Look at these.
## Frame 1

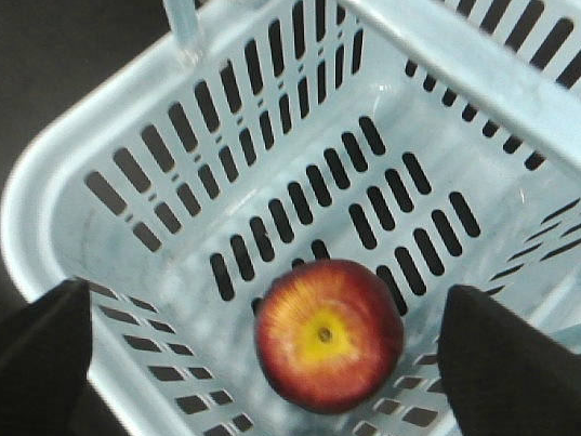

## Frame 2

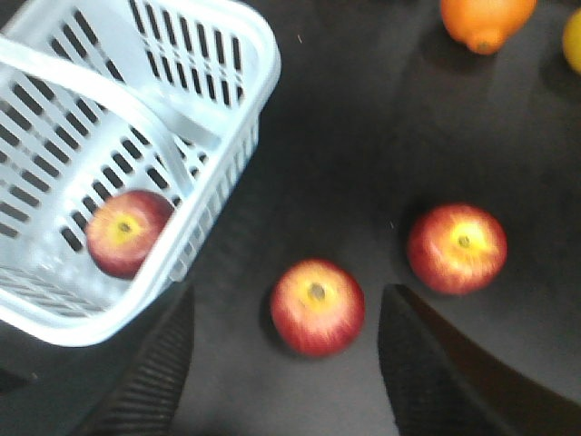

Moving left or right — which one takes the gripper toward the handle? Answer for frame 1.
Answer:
right
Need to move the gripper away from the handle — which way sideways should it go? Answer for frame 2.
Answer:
right
